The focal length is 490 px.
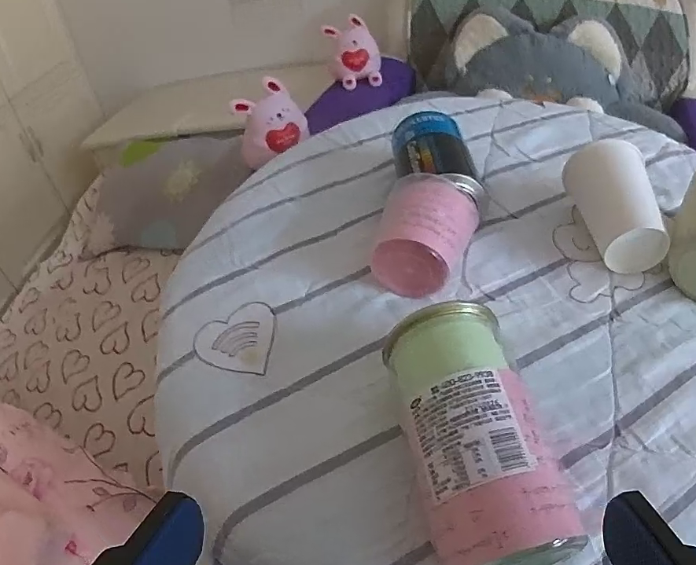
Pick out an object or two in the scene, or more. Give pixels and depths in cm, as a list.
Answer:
- white cup [615, 206]: 30.0 cm
- dark can [430, 142]: 37.3 cm
- tall jar [481, 444]: 18.6 cm
- pink can [421, 225]: 31.2 cm
- grey plush [545, 64]: 87.0 cm

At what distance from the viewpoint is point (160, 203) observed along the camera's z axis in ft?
3.818

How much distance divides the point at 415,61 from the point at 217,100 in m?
0.642

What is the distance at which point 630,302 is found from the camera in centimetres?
29.9

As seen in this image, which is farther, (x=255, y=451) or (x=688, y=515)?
(x=255, y=451)

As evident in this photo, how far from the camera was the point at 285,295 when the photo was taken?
361 mm

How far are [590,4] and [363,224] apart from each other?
93.1 cm

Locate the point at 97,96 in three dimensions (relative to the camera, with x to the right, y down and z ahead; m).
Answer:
(-1.105, -0.850, 1.821)

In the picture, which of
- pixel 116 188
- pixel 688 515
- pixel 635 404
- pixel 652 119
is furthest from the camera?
pixel 116 188

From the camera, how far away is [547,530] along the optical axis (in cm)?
15.8

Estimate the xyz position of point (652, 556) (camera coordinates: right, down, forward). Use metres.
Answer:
(0.060, 0.053, 0.070)

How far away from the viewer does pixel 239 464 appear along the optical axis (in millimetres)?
269

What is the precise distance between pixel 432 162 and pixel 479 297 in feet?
0.352

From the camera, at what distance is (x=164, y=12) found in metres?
1.457

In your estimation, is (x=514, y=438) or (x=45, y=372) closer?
(x=514, y=438)

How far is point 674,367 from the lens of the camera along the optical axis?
0.253m

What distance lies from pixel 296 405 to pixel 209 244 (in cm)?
20.2

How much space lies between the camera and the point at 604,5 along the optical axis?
0.869 m
